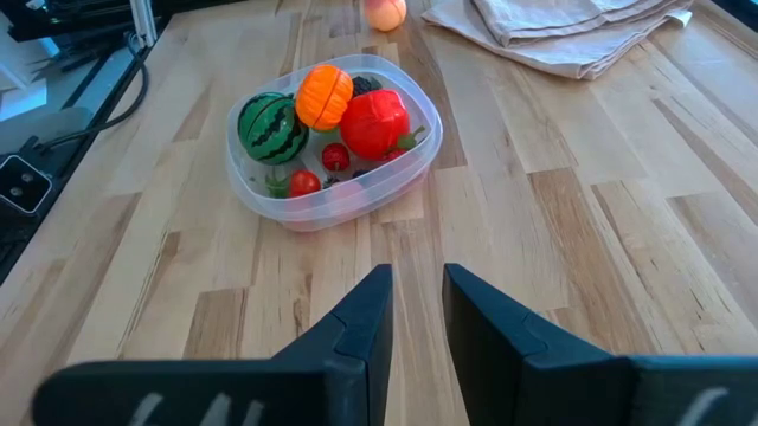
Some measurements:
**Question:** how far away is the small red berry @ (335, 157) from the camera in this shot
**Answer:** Close to 12.4 in.

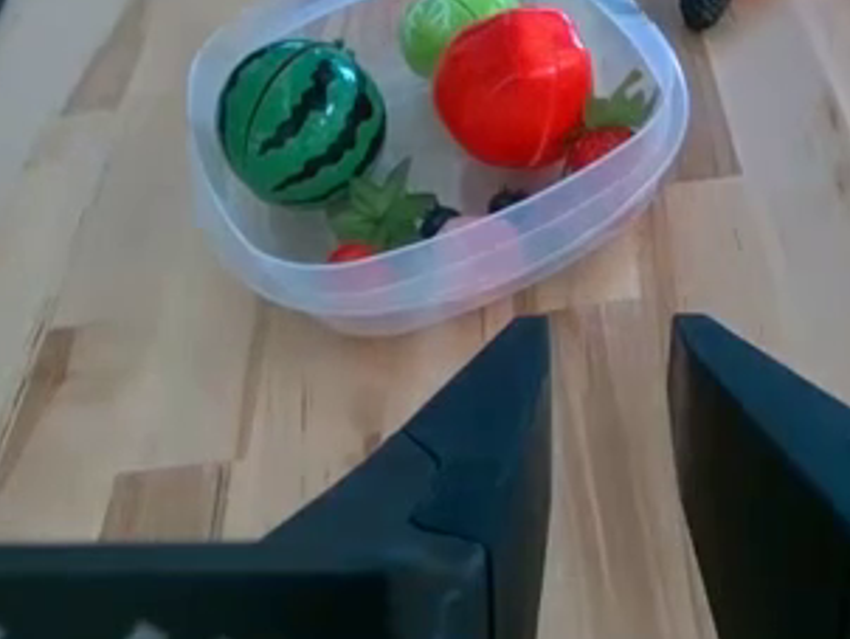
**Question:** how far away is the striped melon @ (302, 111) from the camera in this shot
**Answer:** Close to 12.0 in.

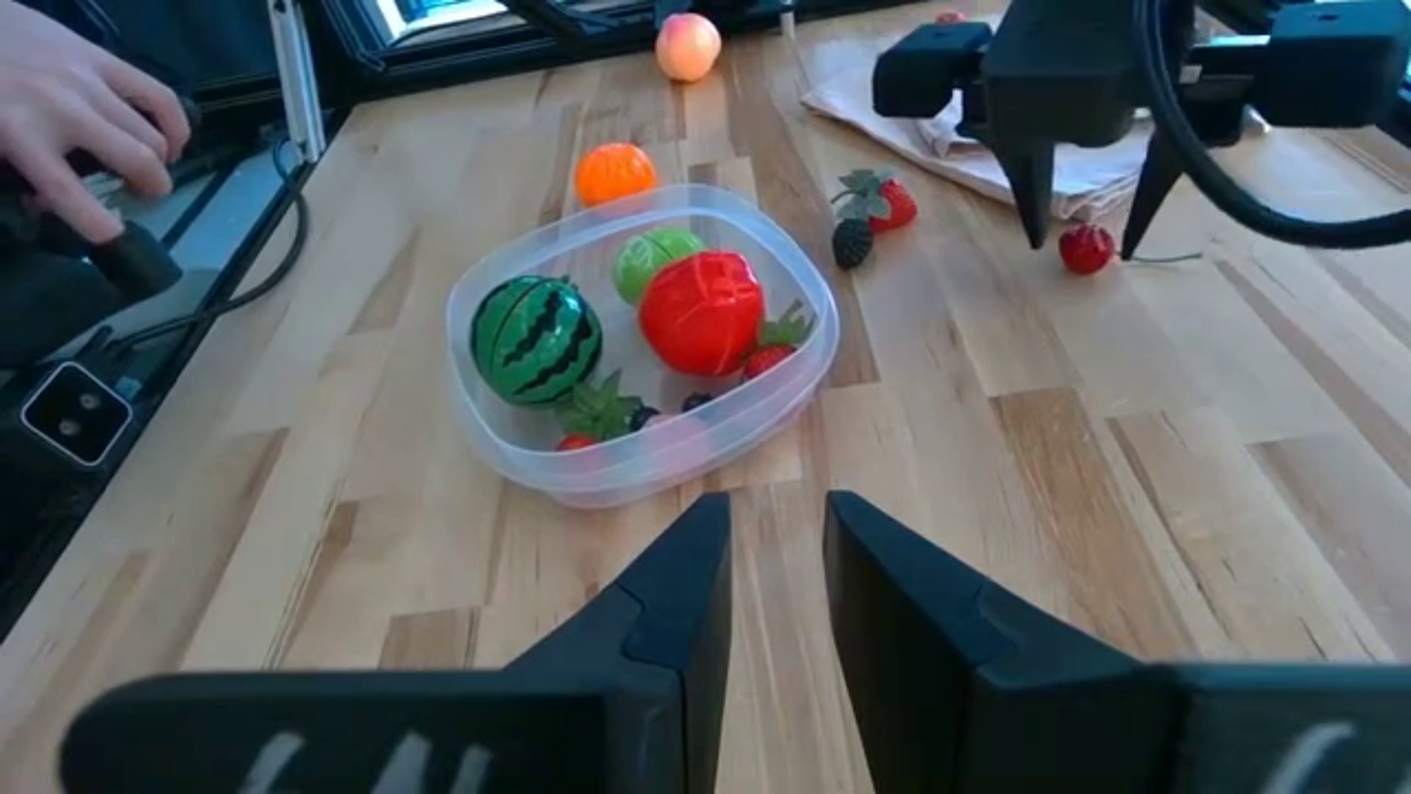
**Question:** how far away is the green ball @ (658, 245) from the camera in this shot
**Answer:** Close to 14.0 in.

